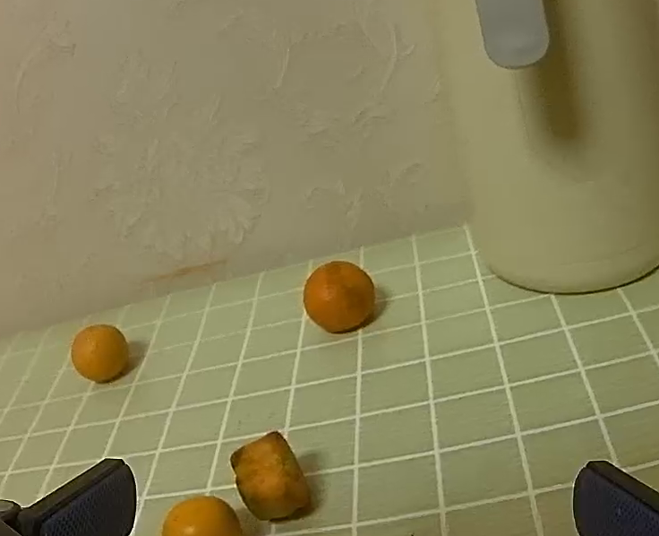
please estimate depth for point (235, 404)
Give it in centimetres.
About 37.2 cm.

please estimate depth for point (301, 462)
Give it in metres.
Around 0.316 m.

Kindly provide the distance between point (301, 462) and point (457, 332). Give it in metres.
approx 0.115 m

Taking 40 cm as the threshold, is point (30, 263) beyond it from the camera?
Yes.

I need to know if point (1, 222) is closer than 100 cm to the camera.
Yes.

